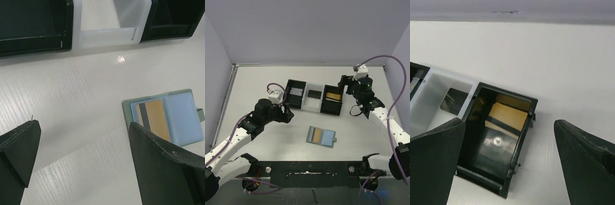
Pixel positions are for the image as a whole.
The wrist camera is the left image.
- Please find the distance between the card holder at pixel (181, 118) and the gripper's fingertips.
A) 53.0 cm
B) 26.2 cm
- B
